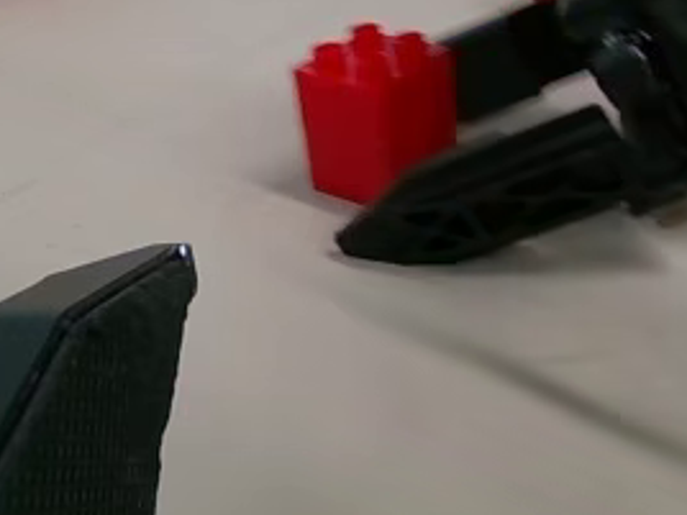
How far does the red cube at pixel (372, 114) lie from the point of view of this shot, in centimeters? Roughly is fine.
25

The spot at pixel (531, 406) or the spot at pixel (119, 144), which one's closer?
spot at pixel (531, 406)

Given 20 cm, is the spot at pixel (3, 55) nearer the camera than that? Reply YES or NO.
NO

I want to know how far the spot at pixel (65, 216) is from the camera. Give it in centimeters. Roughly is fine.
30

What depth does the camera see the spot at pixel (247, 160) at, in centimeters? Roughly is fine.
31

